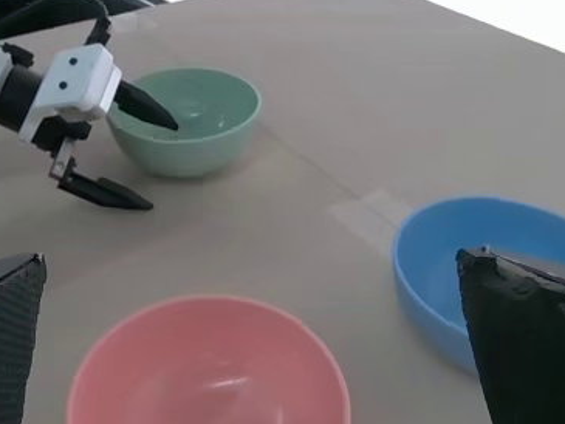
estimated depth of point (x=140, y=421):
308 millimeters
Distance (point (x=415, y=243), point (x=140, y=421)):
200 millimeters
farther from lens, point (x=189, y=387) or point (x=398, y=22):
Point (x=398, y=22)
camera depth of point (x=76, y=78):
389 millimeters
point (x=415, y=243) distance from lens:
397 millimeters
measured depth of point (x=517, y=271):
91 millimeters
